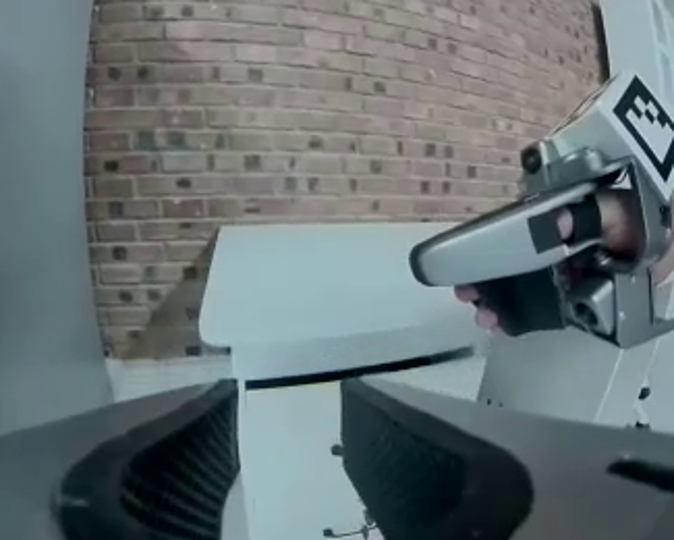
**is the spot at pixel 430,57 closer than 2 meters to the camera
A) Yes
B) No**
A

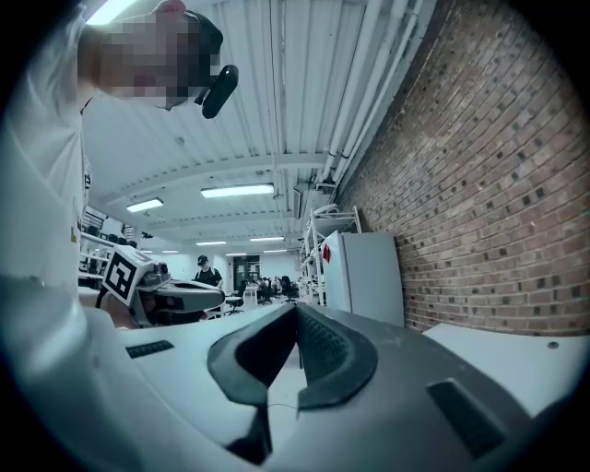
**is the spot at pixel 317,194 closer than 4.5 meters to the camera
A) Yes
B) No**
A

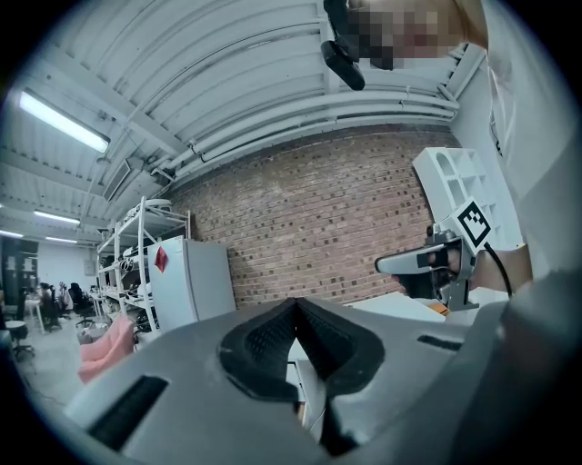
**is the spot at pixel 266,228 closer than 3 meters to the camera
A) Yes
B) No**
A

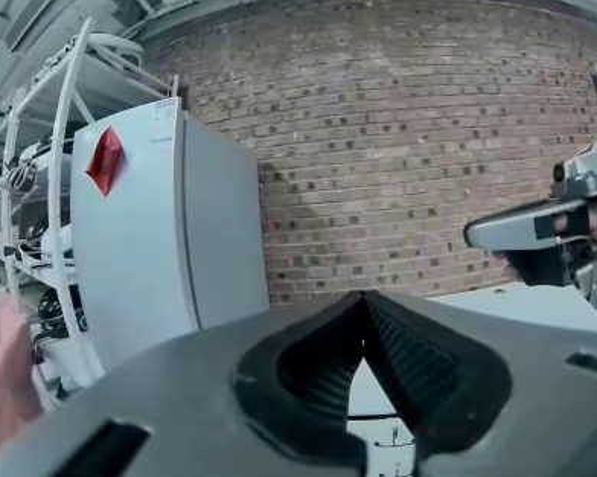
**is the spot at pixel 213,290 closer than 1 meter to the camera
A) No
B) Yes**
B

